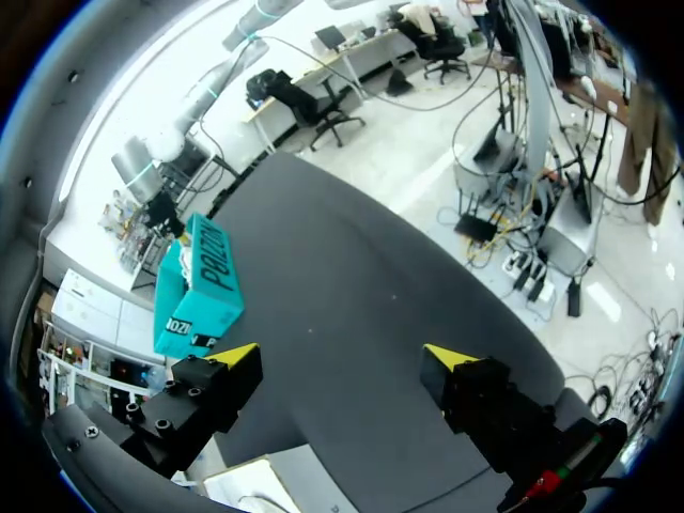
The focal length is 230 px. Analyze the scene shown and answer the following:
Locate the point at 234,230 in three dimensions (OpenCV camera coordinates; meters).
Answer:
(-0.391, -0.116, 0.746)

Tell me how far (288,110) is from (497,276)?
327.8 cm

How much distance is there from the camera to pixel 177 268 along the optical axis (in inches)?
28.79

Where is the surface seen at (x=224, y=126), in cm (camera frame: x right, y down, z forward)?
(-158.0, -182.1, 232.6)

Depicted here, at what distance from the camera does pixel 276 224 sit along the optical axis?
0.614 m

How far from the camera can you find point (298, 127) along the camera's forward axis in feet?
9.596

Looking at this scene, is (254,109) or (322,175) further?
(254,109)

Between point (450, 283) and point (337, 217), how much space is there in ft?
0.949

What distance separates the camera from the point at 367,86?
2.723 metres

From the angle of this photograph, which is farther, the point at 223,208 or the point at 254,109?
the point at 254,109

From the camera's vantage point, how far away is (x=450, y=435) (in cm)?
21.6

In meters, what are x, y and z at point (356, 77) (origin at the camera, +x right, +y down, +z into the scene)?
(0.186, -2.522, 2.315)

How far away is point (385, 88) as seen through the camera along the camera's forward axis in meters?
2.400

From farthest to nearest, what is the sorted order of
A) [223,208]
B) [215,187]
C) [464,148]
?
[215,187], [464,148], [223,208]

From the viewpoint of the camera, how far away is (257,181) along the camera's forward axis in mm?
851

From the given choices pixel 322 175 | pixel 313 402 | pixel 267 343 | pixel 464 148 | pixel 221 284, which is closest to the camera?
pixel 313 402

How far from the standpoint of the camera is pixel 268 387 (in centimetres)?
39.0

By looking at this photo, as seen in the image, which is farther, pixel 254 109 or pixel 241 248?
pixel 254 109

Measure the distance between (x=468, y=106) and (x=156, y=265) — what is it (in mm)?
4730

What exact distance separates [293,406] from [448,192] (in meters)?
1.363

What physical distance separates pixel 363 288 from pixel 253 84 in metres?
3.041

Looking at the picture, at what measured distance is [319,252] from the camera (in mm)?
482

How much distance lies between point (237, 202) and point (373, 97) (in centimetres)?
258.4
